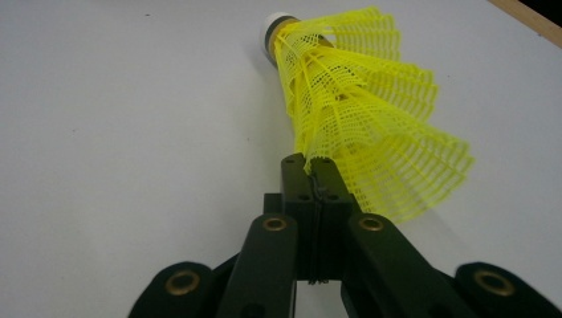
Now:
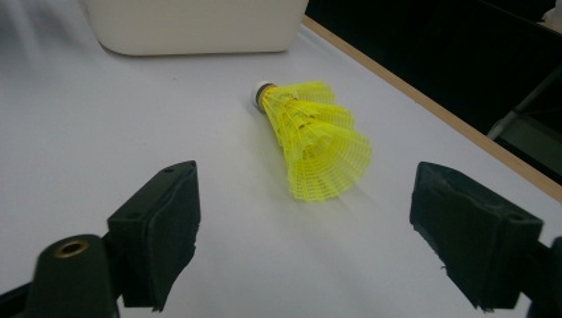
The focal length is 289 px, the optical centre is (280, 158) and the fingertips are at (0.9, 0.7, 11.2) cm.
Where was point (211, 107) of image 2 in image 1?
[195, 59]
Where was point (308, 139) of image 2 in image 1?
[328, 139]
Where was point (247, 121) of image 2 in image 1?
[250, 81]
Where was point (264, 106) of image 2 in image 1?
[276, 56]
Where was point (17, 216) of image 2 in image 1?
out of view
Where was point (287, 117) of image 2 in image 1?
[306, 84]
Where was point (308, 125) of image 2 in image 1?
[338, 104]
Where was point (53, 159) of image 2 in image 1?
out of view
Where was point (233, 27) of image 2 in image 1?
out of view
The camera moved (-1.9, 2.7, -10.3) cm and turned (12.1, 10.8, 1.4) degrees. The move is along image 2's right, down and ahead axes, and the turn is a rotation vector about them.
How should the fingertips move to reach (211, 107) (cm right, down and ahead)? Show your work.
Same point in image 1: (195, 59)
Lens distortion: small
Without the rotation = (195, 59) rotated by (-12.1, -10.8, -1.4) degrees = (136, 122)
Parallax in x = 136 - 211 = -75 px
Pixels from centre = 136 - 280 = -144 px
Depth = (focal length * move right - pixels from centre * move ahead) / parallax = (289 * (-1.9) - (-144) * (-10.3)) / (-75) = (-549.1 - 1483.2) / (-75) = -2032.3 / (-75) = 27.1 cm
Right of the camera = (x - centre x) * depth / focal length = (211 - 280) * 27.1 / 289 = -6.5 cm
Down from the camera = (y - centre y) * depth / focal length = (107 - 158) * 27.1 / 289 = -4.8 cm
From the fingertips = (right, down, depth) - fingertips = (-6.5, -4.8, 27.1) - (0.9, 0.7, 11.2) = (-7.4, -5.5, 15.9) cm
Between the fingers? no
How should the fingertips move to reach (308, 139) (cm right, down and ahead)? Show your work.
Same point in image 1: (328, 139)
Lens distortion: small
Without the rotation = (328, 139) rotated by (-12.1, -10.8, -1.4) degrees = (273, 200)
Parallax in y = 200 - 139 = 61 px
Pixels from centre = 200 - 158 = 42 px
Depth = (focal length * move down - pixels from centre * move ahead) / parallax = (289 * 2.7 - 42 * (-10.3)) / 61 = (780.3 - (-432.6)) / 61 = 1212.9 / 61 = 19.9 cm
Right of the camera = (x - centre x) * depth / focal length = (308 - 280) * 19.9 / 289 = 1.9 cm
Down from the camera = (y - centre y) * depth / focal length = (139 - 158) * 19.9 / 289 = -1.3 cm
From the fingertips = (right, down, depth) - fingertips = (1.9, -1.3, 19.9) - (0.9, 0.7, 11.2) = (1.0, -2.0, 8.7) cm
Between the fingers? no
